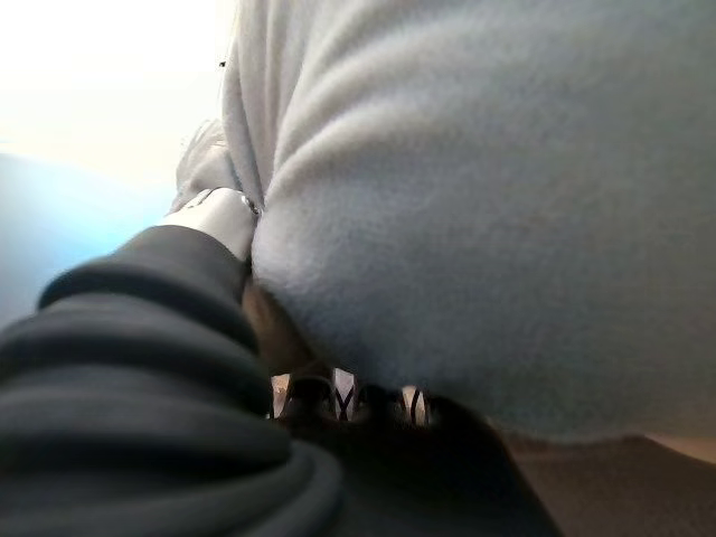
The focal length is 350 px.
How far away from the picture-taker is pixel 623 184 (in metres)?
0.049

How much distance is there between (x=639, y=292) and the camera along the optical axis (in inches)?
1.98

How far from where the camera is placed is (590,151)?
1.96 inches

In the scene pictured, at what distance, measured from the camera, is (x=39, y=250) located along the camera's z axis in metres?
0.631

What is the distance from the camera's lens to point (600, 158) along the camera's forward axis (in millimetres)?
49

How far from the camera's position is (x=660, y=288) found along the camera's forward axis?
49 mm
